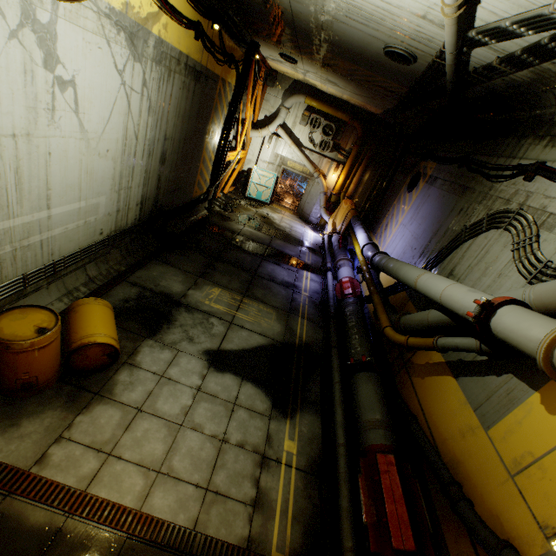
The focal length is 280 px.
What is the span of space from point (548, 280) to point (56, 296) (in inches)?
353

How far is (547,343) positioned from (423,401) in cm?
376

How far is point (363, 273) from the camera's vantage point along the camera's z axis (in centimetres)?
940

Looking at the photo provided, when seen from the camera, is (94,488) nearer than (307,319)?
Yes

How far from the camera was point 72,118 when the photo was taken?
15.4ft

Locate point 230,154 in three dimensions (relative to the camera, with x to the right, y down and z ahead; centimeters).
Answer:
(-247, -645, 1449)

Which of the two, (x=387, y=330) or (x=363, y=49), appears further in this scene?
(x=363, y=49)

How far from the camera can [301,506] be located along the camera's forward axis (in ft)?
14.3

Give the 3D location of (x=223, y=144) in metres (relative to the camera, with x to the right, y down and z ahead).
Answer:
(-2.58, -6.35, 13.23)

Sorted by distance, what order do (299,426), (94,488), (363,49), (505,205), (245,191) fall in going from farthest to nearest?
(245,191), (363,49), (505,205), (299,426), (94,488)

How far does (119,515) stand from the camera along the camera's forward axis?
3514 millimetres

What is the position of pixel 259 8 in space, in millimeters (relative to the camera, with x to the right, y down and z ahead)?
(-512, -7399, 7625)

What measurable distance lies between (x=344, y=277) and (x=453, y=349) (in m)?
6.34

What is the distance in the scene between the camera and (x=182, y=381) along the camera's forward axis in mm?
5418

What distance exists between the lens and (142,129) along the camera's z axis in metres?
6.60

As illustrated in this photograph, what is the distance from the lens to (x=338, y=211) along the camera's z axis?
16.8 metres

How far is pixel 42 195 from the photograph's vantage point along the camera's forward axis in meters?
4.71

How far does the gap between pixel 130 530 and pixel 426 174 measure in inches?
484

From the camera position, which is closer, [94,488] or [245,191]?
[94,488]

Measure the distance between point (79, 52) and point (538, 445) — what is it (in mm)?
8703

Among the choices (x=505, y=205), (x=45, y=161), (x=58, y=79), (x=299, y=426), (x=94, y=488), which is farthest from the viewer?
(x=505, y=205)

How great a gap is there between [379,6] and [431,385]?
24.3 ft

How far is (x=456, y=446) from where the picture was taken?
15.6 feet
